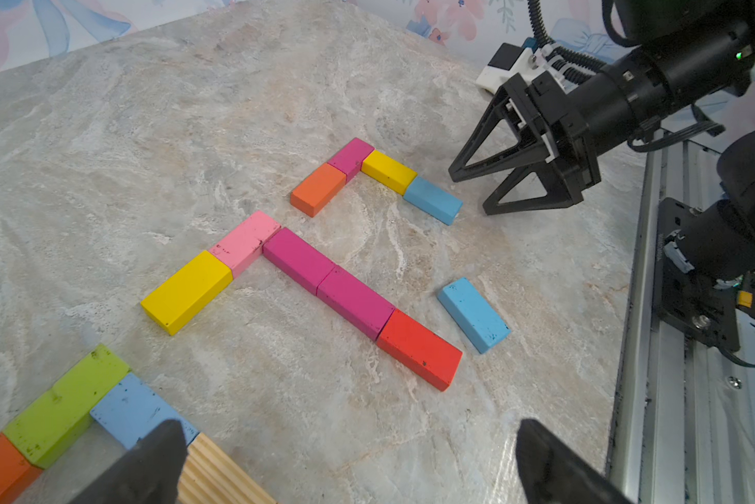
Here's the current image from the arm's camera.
Query: To point the jaws dead-on at the wood block at (227,489), how much should they move horizontally and vertically in the gripper's own frame in inches?
Result: Left 2.7 inches; down 4.7 inches
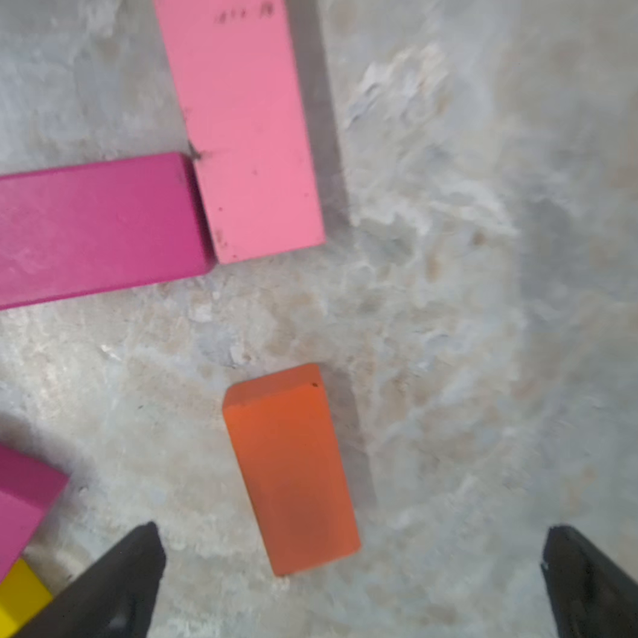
Query: To point the jaws dead-on at the pink block at (239,114), how much should they move horizontally and vertically in the gripper's own frame in inches?
Result: Left 1.2 inches; up 3.4 inches
